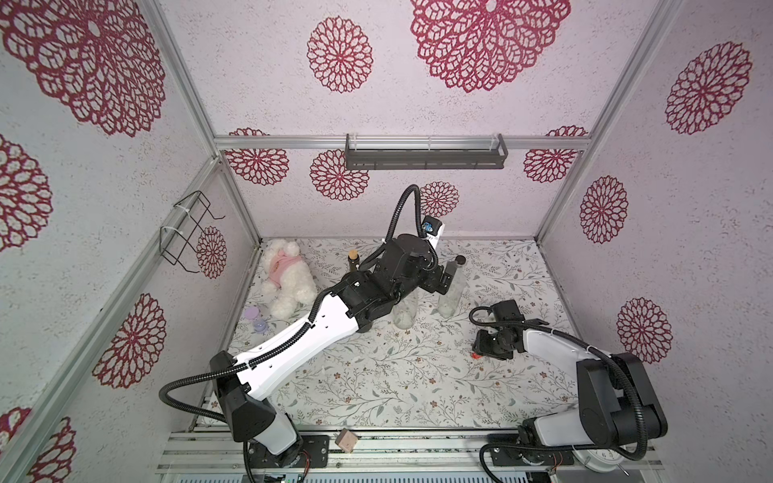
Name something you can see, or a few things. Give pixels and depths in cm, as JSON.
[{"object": "small wooden block", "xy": [347, 441], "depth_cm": 75.4}]
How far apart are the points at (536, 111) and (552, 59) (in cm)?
13.1
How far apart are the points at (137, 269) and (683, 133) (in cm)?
126.1
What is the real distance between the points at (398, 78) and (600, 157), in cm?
67.7
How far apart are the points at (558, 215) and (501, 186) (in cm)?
26.2
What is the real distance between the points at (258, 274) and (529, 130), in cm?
105.2
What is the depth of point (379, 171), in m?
1.049
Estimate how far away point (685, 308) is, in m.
0.683
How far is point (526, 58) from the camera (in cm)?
78.8
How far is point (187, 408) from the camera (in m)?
0.462
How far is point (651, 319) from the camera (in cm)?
77.3
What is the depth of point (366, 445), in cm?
77.1
